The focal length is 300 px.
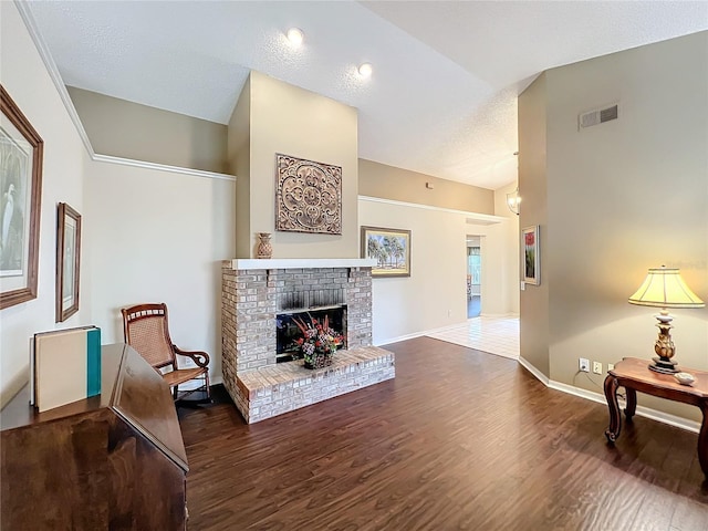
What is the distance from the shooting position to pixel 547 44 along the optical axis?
3.25 m

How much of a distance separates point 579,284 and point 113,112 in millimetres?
5783

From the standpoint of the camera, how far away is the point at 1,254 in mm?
1217

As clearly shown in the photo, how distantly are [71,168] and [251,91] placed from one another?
1929mm

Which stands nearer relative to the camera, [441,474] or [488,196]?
[441,474]

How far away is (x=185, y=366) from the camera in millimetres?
3641

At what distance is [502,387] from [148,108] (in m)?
5.59

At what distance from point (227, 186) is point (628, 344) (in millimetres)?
4888

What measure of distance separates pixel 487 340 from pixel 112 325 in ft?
19.0

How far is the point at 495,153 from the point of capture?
243 inches

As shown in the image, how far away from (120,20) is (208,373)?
367 centimetres

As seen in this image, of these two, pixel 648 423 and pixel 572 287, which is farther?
pixel 572 287

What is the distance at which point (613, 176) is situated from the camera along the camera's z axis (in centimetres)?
314

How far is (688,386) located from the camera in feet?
7.30

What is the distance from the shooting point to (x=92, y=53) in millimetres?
3057

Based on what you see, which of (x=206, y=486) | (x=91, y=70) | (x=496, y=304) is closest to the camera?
(x=206, y=486)

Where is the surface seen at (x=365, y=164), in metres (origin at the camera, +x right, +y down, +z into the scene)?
(0.23, -1.96, 5.84)

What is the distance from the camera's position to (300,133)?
3.79 meters

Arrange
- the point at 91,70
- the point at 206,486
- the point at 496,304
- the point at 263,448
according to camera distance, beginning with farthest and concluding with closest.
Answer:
1. the point at 496,304
2. the point at 91,70
3. the point at 263,448
4. the point at 206,486

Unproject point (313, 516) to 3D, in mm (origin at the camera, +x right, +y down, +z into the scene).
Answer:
(-243, 1509, 1816)

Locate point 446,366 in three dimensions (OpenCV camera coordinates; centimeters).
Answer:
(134, 147, 439)

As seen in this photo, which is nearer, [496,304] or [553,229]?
[553,229]

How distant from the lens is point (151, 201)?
347 cm
